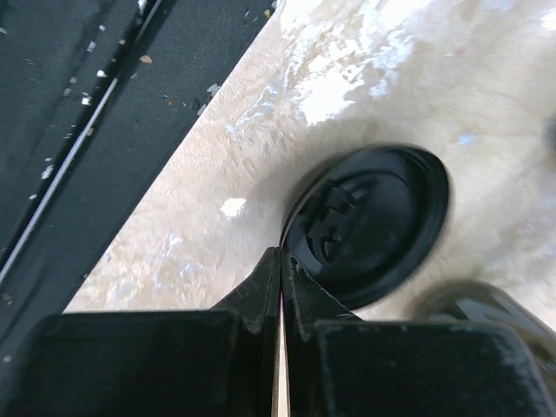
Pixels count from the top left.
The actual distance between the point at <497, 254> and the point at <461, 199> is close to five centimetres.
The actual distance between the point at <105, 81> and the point at <192, 40> is close to four centimetres.
The actual distance between the point at <540, 95> and the point at <441, 69> is close to five centimetres.
Measured from the camera, the point at <441, 69> is sixteen centimetres away.
The point at <497, 254> lies at roughly twenty centimetres from the camera.
Between the point at <425, 15> and the point at <461, 199>, the one more in the foreground is the point at <425, 15>.
In this image, the depth of the point at <105, 81> is roughly fifteen centimetres.
